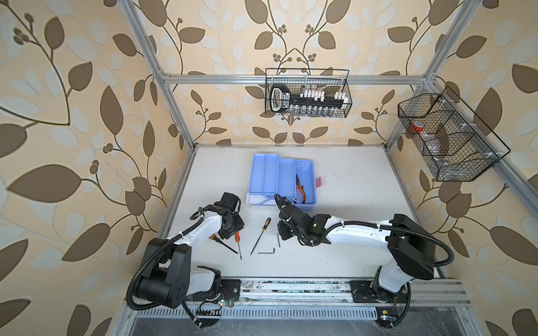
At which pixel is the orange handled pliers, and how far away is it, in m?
(298, 186), 1.032 m
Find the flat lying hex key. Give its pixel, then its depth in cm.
(273, 252), 84.2 cm
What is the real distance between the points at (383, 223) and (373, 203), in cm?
53.7
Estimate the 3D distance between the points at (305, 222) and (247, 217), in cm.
39.5
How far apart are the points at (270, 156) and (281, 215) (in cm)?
41.4
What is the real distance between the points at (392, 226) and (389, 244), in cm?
5.6
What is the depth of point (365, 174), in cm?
110.5
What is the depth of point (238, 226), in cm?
80.6
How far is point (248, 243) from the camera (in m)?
0.87
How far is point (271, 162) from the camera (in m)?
1.00
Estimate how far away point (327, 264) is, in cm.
82.1
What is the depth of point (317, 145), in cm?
125.4
